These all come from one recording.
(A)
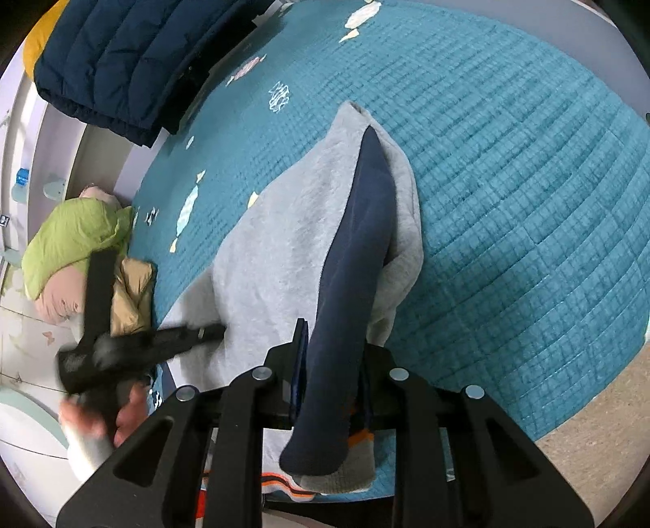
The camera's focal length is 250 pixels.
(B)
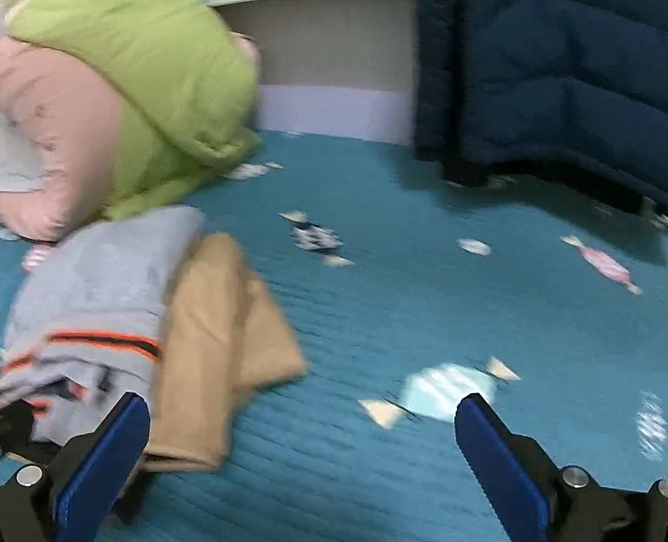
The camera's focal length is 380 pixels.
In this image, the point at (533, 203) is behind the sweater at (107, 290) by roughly 419 millimeters.
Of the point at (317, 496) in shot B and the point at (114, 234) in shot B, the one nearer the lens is the point at (317, 496) in shot B.
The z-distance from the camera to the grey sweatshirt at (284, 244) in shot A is 220 millimeters.
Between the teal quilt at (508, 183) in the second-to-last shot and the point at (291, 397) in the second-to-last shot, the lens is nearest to the point at (291, 397) in the second-to-last shot.
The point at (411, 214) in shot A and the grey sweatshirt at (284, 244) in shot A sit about 112 millimeters from each other.
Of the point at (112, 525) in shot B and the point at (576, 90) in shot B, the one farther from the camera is the point at (576, 90) in shot B.
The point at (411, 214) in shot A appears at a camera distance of 160 millimeters.
